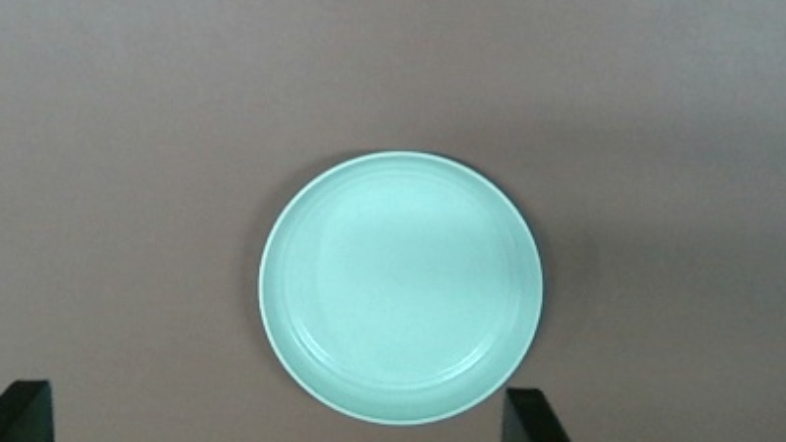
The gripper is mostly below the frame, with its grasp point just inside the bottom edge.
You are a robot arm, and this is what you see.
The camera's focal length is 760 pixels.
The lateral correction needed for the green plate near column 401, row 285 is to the right.
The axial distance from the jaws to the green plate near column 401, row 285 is 15 inches.
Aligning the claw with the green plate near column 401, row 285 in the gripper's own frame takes 2 inches to the right and 3 inches down.
